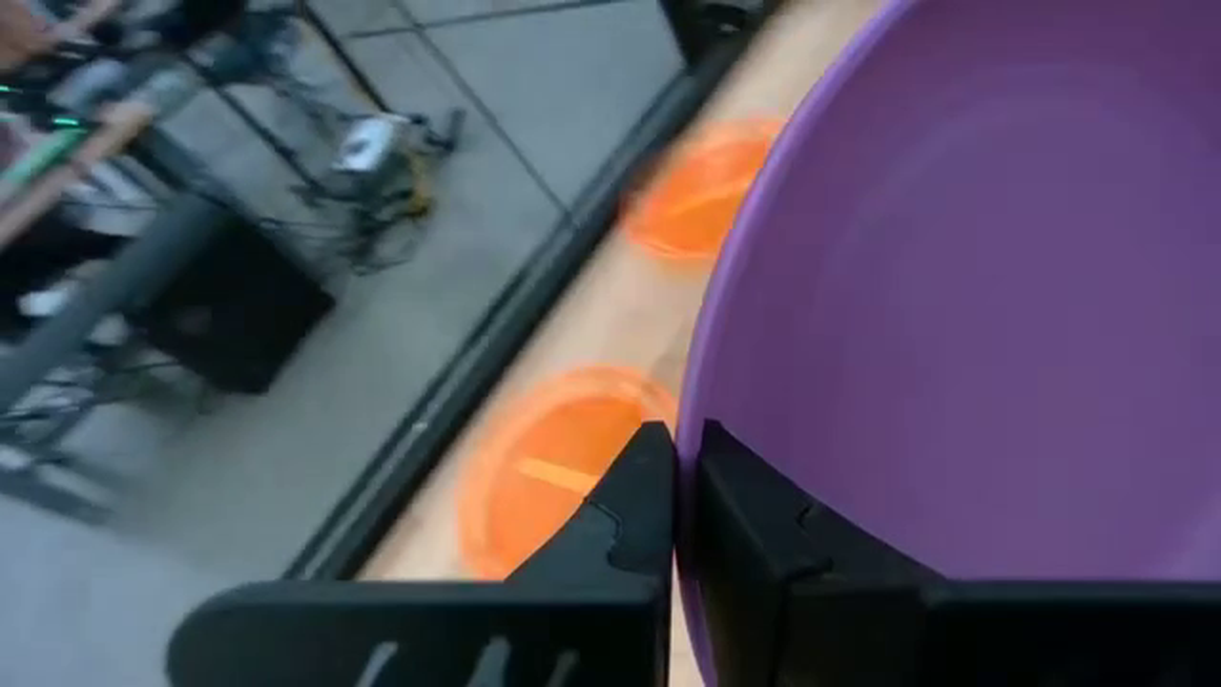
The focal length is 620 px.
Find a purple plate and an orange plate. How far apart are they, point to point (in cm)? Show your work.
Purple plate: pixel (956, 352), depth ≈ 12.3 cm
Orange plate: pixel (548, 447), depth ≈ 41.7 cm
Offset in the image plane ≈ 13.1 cm
Depth offset = 41.7 - 12.3 = 29.4 cm
Straight-line distance = √(offset in the image plane² + depth offset²) = √(13.1² + 29.4²) = 32.2 cm
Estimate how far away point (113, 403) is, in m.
2.73
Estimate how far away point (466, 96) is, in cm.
324.6
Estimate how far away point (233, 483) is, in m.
2.09
